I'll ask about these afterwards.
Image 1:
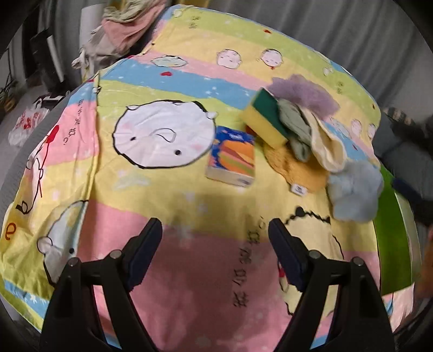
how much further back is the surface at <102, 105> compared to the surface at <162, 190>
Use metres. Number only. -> 0.041
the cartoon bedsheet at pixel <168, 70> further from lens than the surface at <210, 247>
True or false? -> True.
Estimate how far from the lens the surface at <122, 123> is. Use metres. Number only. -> 0.196
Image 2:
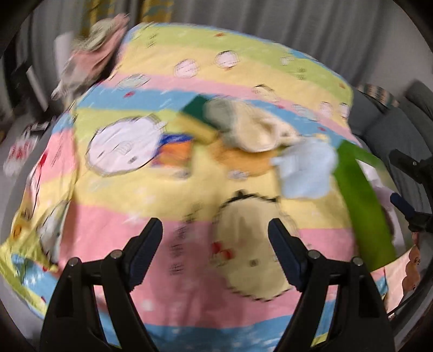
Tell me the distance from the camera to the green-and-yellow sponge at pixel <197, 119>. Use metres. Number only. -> 0.223
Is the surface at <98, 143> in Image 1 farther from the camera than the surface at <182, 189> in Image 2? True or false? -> False.
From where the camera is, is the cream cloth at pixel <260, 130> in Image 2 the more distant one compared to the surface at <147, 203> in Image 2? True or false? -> True.
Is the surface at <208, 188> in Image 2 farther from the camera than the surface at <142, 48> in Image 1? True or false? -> False.
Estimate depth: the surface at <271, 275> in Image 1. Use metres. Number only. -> 0.133
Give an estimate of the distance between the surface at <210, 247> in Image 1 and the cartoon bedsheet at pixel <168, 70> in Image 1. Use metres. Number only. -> 0.379
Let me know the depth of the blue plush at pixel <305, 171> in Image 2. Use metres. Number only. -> 0.205
